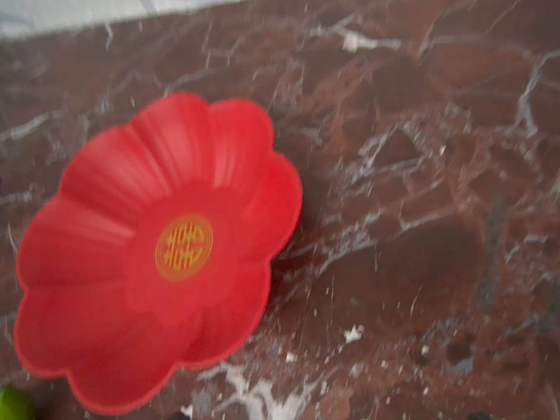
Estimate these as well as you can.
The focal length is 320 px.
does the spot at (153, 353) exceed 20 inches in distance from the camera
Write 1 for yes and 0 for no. 0
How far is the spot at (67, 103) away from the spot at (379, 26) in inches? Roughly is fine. Roughly 17 inches
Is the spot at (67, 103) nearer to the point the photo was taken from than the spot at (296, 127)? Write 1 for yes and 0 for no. 0
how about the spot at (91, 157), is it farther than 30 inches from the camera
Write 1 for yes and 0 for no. 0
